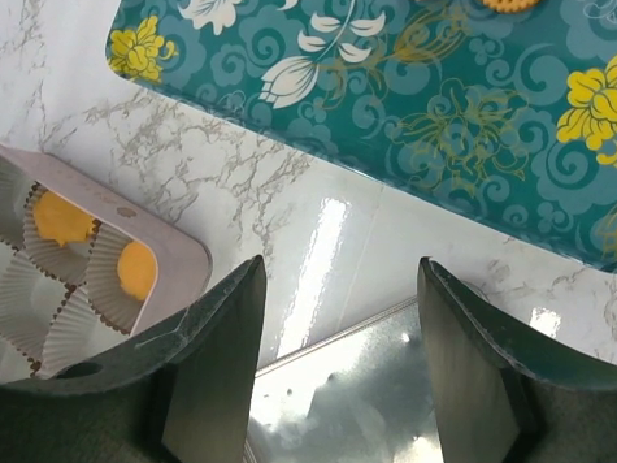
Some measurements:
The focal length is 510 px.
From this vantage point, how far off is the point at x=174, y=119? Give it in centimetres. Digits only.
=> 36.5
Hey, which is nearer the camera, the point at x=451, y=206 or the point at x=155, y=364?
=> point at x=155, y=364
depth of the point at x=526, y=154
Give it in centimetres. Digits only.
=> 28.0
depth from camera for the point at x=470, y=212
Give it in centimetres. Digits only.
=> 29.1
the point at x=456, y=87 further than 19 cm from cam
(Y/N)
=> Y
